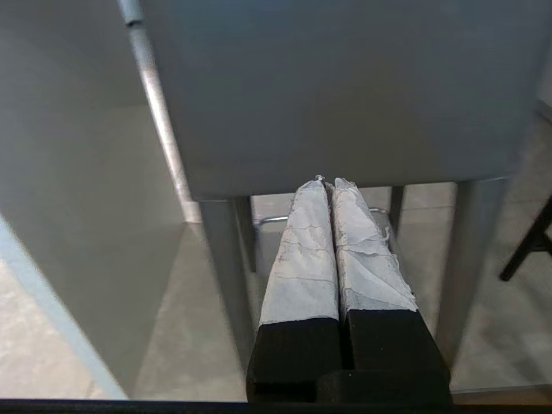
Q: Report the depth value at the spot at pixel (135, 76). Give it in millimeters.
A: The distance from the camera to the spot at pixel (135, 76) is 891 millimeters.
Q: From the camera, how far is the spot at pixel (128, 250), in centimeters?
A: The camera is separated from the spot at pixel (128, 250) by 82.4 centimeters.
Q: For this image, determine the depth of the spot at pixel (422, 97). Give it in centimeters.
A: Along the camera's viewing axis, the spot at pixel (422, 97) is 35.6 centimeters out.
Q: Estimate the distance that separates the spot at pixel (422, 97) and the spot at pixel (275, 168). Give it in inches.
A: Going straight from the spot at pixel (422, 97) to the spot at pixel (275, 168) covers 6.4 inches.
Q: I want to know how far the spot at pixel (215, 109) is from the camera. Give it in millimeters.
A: The camera sees the spot at pixel (215, 109) at a depth of 359 millimeters.
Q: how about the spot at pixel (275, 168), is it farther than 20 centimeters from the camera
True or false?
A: True
